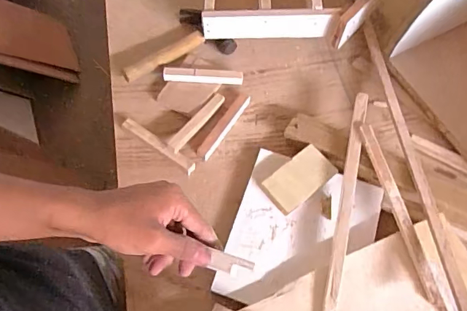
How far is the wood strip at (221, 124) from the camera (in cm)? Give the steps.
Endpoints: (248, 95), (199, 159)
True size ≈ 13.6 cm
Size in pixels = √((248 - 199)² + (159 - 95)²) = 81 px
Focal length ≈ 430 px
Distance from the camera = focal length × true size / size in pixels = 430 × 13.6 / 81 = 72.2 cm
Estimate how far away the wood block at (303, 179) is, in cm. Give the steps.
Endpoints: (271, 200), (325, 157)
True size ≈ 10.8 cm
Size in pixels = √((325 - 271)² + (200 - 157)²) = 69 px
Distance from the camera = focal length × true size / size in pixels = 430 × 10.8 / 69 = 67.3 cm
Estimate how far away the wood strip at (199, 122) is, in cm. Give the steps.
Endpoints: (170, 148), (224, 96)
True size ≈ 12.6 cm
Size in pixels = √((224 - 170)² + (148 - 96)²) = 75 px
Distance from the camera = focal length × true size / size in pixels = 430 × 12.6 / 75 = 72.2 cm
